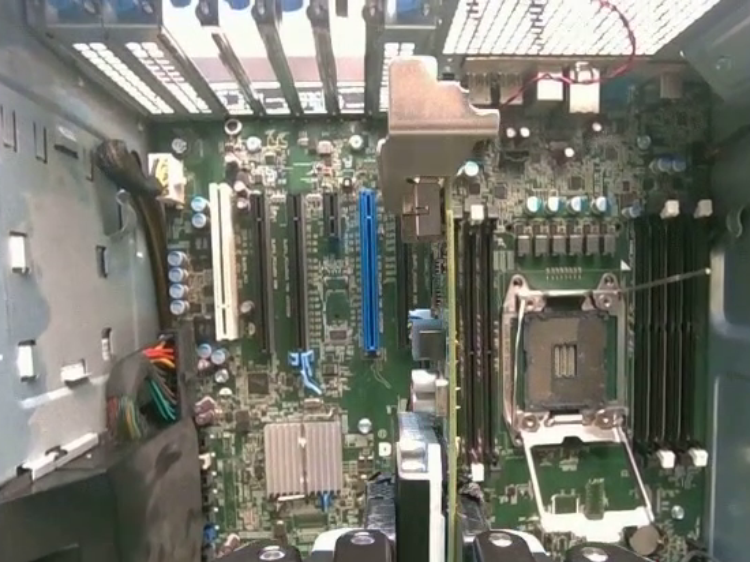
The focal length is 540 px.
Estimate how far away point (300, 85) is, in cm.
26.0
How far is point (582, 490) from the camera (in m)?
0.332
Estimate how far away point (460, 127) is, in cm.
12.5
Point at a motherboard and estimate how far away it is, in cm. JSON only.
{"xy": [330, 368], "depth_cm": 31.4}
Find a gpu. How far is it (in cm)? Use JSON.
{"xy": [420, 506], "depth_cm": 12.6}
